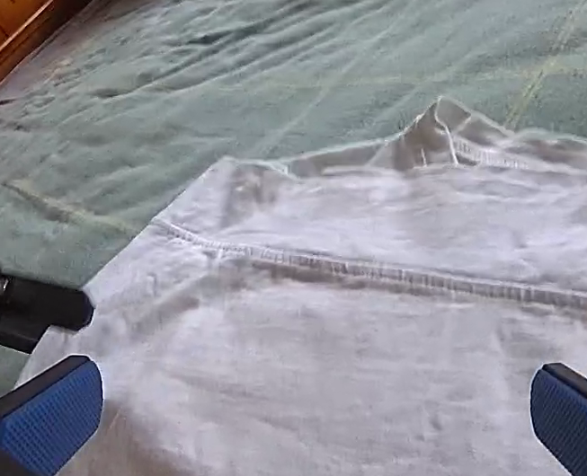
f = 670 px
In this image, the point at column 212, row 245 is behind the point at column 77, row 313 by roughly 8 centimetres.
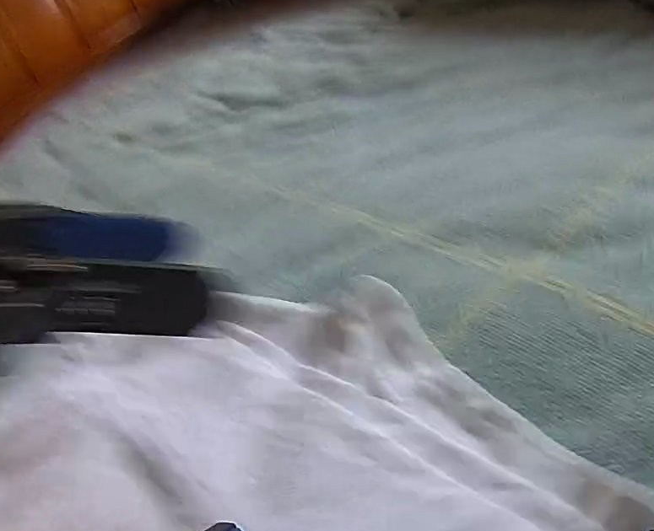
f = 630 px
In this image, the point at column 404, row 168 is behind the point at column 461, row 244 by roughly 8 centimetres.
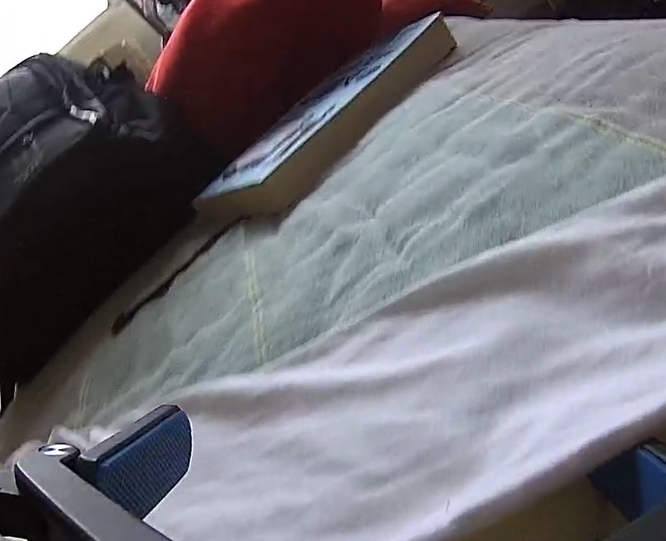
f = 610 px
In this image, the point at column 326, row 53 is behind the point at column 429, row 330 by roughly 52 centimetres.
